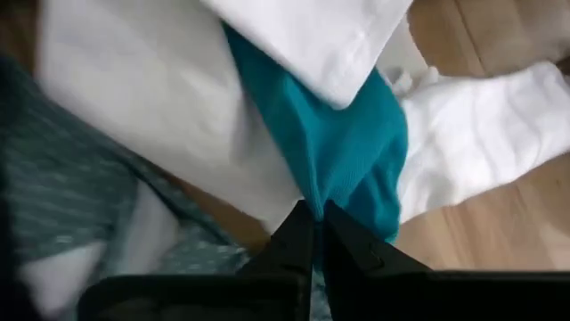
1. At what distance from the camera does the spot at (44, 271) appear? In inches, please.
5.7 in
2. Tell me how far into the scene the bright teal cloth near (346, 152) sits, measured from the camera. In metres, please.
0.124 m
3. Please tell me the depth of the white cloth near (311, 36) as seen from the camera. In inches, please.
4.9 in
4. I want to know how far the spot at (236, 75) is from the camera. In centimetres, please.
13.5 cm
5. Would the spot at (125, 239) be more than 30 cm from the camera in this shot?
nope
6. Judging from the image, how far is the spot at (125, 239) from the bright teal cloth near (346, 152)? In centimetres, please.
12.4 cm
